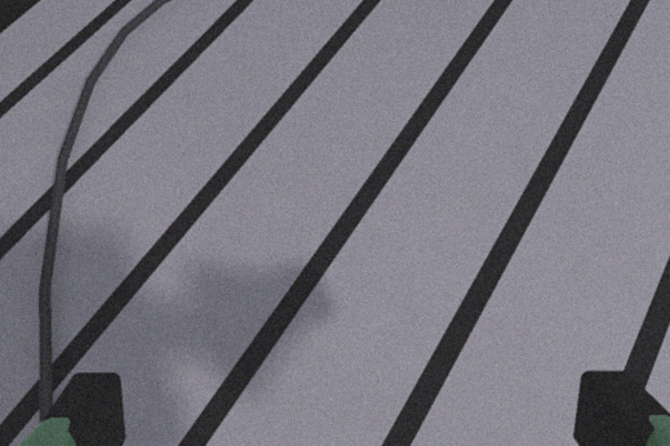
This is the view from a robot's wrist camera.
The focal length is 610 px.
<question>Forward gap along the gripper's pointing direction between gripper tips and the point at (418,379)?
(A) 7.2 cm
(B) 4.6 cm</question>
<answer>(A) 7.2 cm</answer>
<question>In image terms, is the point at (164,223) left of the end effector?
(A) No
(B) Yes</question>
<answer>(B) Yes</answer>
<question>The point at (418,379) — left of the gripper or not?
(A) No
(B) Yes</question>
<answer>(A) No</answer>
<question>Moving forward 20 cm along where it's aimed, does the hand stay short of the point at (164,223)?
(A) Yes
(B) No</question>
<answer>(B) No</answer>
